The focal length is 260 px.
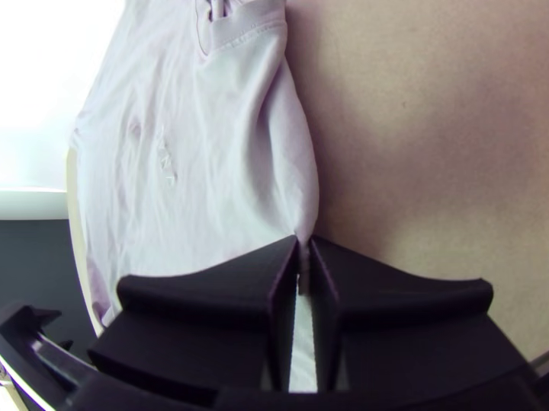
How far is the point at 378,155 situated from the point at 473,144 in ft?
0.141

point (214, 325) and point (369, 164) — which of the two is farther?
point (369, 164)

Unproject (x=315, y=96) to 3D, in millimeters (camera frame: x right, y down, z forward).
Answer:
(20, -55, 123)

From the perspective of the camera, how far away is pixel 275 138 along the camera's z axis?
120 millimetres

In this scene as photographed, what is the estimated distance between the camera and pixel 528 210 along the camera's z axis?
6.8 centimetres

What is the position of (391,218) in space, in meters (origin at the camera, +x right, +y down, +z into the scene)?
(0.051, 0.007, 0.106)

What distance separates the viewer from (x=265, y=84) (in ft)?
0.393

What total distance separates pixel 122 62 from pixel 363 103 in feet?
1.293

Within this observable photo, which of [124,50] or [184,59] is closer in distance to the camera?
[184,59]

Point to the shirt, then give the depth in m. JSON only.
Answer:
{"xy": [245, 190], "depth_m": 0.135}

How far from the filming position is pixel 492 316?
0.256ft

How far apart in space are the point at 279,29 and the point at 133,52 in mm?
293

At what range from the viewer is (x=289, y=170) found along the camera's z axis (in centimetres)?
11.6

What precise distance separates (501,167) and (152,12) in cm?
40.8

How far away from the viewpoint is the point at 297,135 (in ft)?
0.384

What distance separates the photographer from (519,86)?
0.063 meters

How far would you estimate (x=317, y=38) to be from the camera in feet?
0.394

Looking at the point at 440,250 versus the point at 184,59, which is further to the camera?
the point at 184,59
